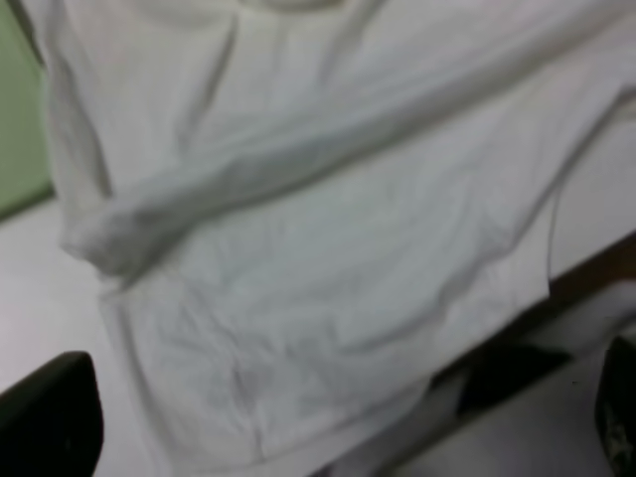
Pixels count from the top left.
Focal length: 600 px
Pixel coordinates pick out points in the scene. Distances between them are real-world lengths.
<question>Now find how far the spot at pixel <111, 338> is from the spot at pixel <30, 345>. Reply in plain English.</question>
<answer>Roughly 1.9 inches in a straight line.</answer>
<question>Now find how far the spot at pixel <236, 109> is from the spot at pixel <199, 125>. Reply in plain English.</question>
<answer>Roughly 1.0 inches in a straight line.</answer>
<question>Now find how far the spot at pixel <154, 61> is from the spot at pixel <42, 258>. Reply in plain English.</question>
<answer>Roughly 5.8 inches in a straight line.</answer>
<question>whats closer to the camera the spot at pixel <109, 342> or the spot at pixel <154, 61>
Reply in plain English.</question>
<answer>The spot at pixel <109, 342> is nearer the lens.</answer>
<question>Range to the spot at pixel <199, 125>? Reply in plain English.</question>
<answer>Close to 15.4 inches.</answer>
